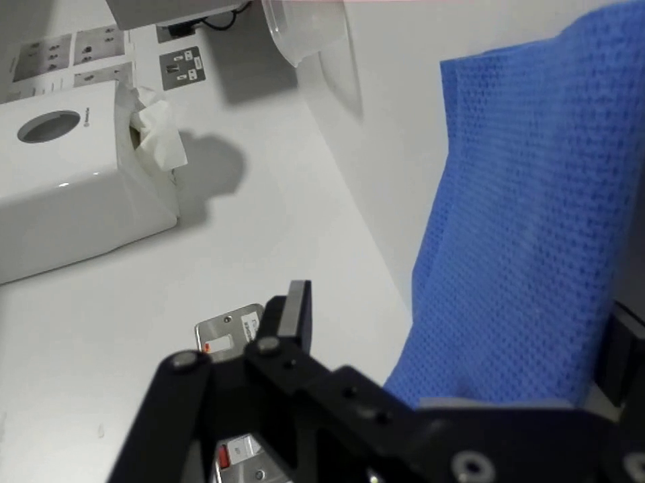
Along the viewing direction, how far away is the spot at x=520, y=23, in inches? Looks like 7.5 in.
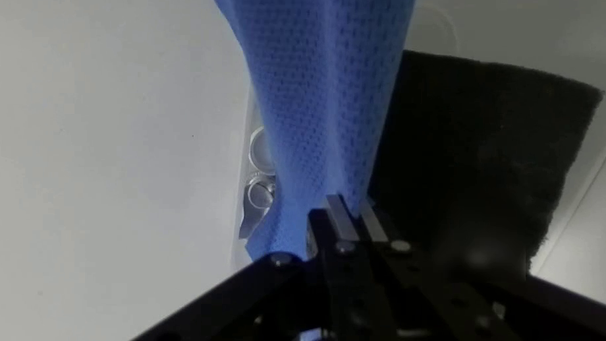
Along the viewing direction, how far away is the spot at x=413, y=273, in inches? Looks like 4.8 in.
